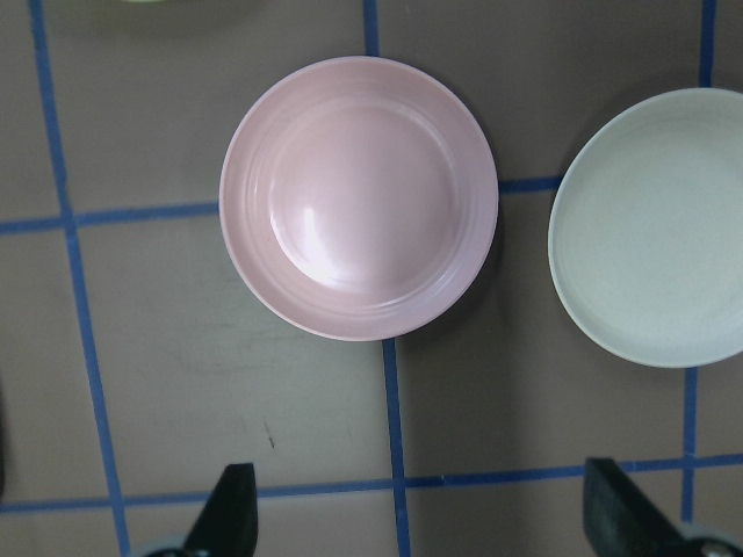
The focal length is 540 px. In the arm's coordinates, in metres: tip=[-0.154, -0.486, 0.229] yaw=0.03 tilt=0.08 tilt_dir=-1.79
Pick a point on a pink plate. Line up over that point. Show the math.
Pink plate: at (361, 197)
Where the gripper would land: (397, 292)
Offset right in the image ≈ -0.027 m
Offset up in the image ≈ 0.073 m
Image right, in the arm's axes = (cos(yaw), sin(yaw)) = (cos(0.03), sin(0.03)) = (1.000, 0.030)
Image up, in the arm's axes = (-sin(yaw), cos(yaw)) = (-0.030, 1.000)
Move = offset right · image right + offset up · image up = -0.027 · (1.000, 0.030) + 0.073 · (-0.030, 1.000) = (-0.029, 0.072) m
Goal = tip + move = (-0.154, -0.486) + (-0.029, 0.072) = (-0.183, -0.414) m
Distance to move = √((-0.029)² + 0.072²) = 0.078 m
Lined up already (within 0.02 m)? 0.078 ≥ 0.02, so no
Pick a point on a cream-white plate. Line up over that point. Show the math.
Cream-white plate: at (655, 232)
Where the gripper would land: (397, 292)
Offset right in the image ≈ 0.192 m
Offset up in the image ≈ 0.045 m
Image right, in the arm's axes = (cos(yaw), sin(yaw)) = (cos(0.03), sin(0.03)) = (1.000, 0.030)
Image up, in the arm's axes = (-sin(yaw), cos(yaw)) = (-0.030, 1.000)
Move = offset right · image right + offset up · image up = 0.192 · (1.000, 0.030) + 0.045 · (-0.030, 1.000) = (0.191, 0.051) m
Goal = tip + move = (-0.154, -0.486) + (0.191, 0.051) = (0.037, -0.435) m
Distance to move = √(0.191² + 0.051²) = 0.198 m
Lined up already (within 0.02 m)? 0.198 ≥ 0.02, so no
